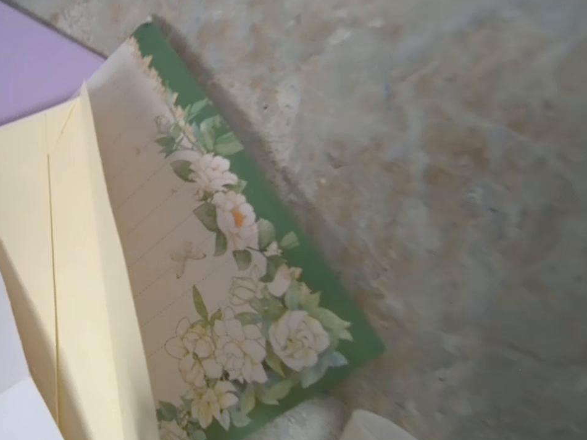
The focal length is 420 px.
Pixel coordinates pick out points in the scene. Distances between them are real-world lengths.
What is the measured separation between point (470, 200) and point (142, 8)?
11.8 centimetres

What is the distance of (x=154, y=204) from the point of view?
0.13 metres

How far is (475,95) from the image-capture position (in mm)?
134

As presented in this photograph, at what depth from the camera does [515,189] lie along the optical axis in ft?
0.43

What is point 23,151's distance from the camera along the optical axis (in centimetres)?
13.5

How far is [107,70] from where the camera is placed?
138 millimetres

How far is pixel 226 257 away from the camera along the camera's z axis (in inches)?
4.88

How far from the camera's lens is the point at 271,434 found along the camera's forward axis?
0.438ft

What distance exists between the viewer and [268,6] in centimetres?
13.8

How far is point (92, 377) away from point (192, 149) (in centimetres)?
8.0

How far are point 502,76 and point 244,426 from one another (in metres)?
0.12

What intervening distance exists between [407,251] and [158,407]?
8.7 cm

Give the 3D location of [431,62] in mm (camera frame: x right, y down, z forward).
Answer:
(35, -40, 135)

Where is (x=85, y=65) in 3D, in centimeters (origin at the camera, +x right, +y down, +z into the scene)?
(-7.6, -5.4, 14.1)

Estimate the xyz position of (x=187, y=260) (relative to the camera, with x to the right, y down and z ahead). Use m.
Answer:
(-0.033, 0.012, 0.125)

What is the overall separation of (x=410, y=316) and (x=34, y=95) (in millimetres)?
149

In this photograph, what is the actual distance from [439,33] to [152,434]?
140mm

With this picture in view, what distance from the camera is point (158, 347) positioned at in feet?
0.41
